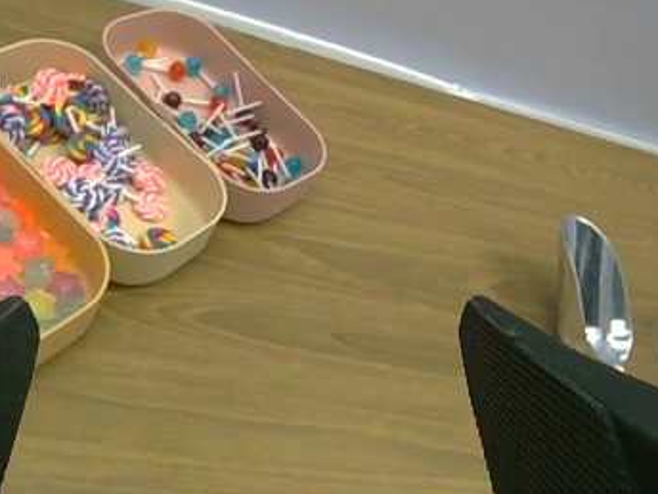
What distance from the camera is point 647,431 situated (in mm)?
86

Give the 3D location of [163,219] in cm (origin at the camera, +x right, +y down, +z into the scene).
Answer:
(-11.3, -1.9, 50.2)

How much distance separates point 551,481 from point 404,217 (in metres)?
0.51

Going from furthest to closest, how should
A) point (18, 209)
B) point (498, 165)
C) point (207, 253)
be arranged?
point (498, 165) → point (207, 253) → point (18, 209)

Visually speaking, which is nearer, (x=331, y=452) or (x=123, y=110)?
(x=331, y=452)

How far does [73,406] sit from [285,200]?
210mm

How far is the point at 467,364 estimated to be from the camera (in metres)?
0.15

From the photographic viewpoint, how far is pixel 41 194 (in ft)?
1.44

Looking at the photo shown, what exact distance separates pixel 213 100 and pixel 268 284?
0.544ft

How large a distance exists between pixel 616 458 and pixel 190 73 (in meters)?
0.55

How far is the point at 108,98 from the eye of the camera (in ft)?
1.71

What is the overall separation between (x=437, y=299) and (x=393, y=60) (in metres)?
0.29

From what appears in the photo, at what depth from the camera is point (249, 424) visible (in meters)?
0.44

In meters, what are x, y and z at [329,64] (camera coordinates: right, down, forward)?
(0.000, -0.172, 0.700)

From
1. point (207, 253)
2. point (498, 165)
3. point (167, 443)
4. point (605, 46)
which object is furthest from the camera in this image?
point (605, 46)

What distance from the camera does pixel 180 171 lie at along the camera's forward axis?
513 millimetres

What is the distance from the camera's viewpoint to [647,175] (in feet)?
2.64

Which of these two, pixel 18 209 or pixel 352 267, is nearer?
pixel 18 209

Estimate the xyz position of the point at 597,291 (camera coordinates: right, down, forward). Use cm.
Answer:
(19.8, 3.3, 57.1)

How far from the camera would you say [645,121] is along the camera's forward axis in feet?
2.73

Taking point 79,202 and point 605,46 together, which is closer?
point 79,202

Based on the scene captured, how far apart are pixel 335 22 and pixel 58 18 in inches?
10.16

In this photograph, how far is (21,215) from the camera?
44.7 cm
